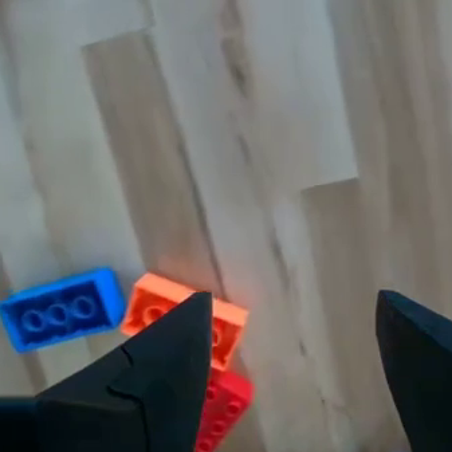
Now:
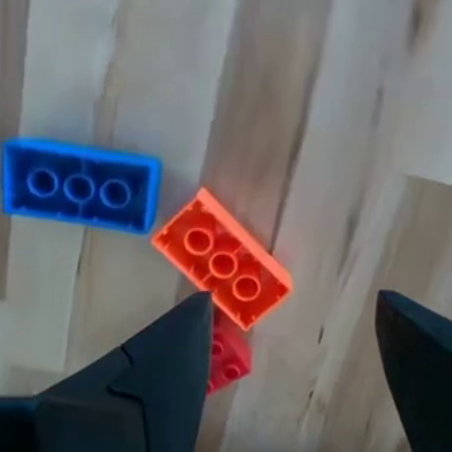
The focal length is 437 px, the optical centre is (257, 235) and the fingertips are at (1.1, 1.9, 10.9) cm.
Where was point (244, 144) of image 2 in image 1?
[163, 226]
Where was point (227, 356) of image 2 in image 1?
[223, 395]
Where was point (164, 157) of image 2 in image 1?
[112, 263]
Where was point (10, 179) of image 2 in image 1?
[13, 327]
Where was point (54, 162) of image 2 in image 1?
[35, 304]
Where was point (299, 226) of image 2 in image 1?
[237, 268]
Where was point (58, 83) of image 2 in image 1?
[20, 246]
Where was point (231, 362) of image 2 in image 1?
[230, 400]
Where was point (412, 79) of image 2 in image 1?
[260, 118]
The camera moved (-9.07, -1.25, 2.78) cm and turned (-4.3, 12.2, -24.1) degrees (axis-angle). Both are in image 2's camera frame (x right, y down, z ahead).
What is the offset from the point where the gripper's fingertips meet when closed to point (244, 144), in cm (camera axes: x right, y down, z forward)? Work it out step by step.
Match in image 1: (163, 226)
Lens distortion: small
Corrected for the turn = (163, 226) rotated by (4.3, -12.2, 24.1) degrees = (81, 131)
Parallax in x = 81 − 244 = -163 px
Pixels from centre = 81 − 257 = -176 px
Depth = (focal length × move right − pixels from centre × move ahead) / parallax = (437 × (-9.07) − (-176) × 2.78) / (-163) = (-3963.59 − (-489.28)) / (-163) = -3474.31 / (-163) = 21.3 cm
Right of the camera = (x − centre x) × depth / focal length = (244 − 257) × 21.3 / 437 = -0.6 cm
Down from the camera = (y − centre y) × depth / focal length = (144 − 235) × 21.3 / 437 = -4.4 cm
Offset = (right, down, depth) − fingertips = (-0.6, -4.4, 21.3) − (1.1, 1.9, 10.9) = (-1.7, -6.3, 10.4) cm
If I closed now, would that point be between the fingertips? no
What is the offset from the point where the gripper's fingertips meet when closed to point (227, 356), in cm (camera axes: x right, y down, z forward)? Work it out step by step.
Match in image 1: (223, 395)
Lens distortion: small
Corrected for the turn = (223, 395) rotated by (4.3, -12.2, 24.1) degrees = (72, 319)
Parallax in x = 72 − 227 = -155 px
Pixels from centre = 72 − 257 = -185 px
Depth = (focal length × move right − pixels from centre × move ahead) / parallax = (437 × (-9.07) − (-185) × 2.78) / (-155) = (-3963.59 − (-514.3)) / (-155) = -3449.29 / (-155) = 22.3 cm
Right of the camera = (x − centre x) × depth / focal length = (227 − 257) × 22.3 / 437 = -1.5 cm
Down from the camera = (y − centre y) × depth / focal length = (356 − 235) × 22.3 / 437 = 6.2 cm
Offset = (right, down, depth) − fingertips = (-1.5, 6.2, 22.3) − (1.1, 1.9, 10.9) = (-2.6, 4.3, 11.4) cm
If I closed now, would that point be between the fingertips? no
